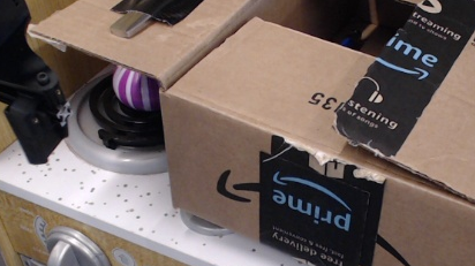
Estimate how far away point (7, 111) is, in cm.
34.6
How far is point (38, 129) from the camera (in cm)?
35.6
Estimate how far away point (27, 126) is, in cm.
34.9
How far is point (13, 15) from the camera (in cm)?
34.5
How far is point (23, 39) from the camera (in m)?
0.347
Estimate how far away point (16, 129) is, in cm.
35.8
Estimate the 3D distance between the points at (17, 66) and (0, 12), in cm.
2.7
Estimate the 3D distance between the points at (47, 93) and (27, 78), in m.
0.011
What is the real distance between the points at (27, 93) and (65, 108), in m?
0.019
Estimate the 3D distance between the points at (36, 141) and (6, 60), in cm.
4.3
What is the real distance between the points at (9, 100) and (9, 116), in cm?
1.2
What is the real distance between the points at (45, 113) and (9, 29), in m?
0.044
